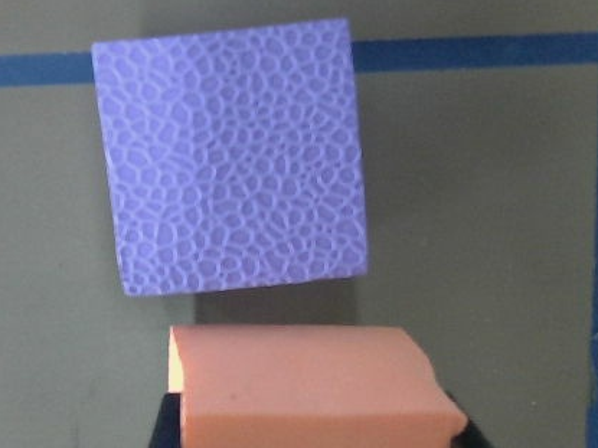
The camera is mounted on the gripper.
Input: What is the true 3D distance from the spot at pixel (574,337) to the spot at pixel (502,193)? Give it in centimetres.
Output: 5.6
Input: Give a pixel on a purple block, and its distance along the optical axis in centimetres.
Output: (229,156), 15.4 centimetres
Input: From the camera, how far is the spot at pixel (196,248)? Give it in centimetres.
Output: 15.5
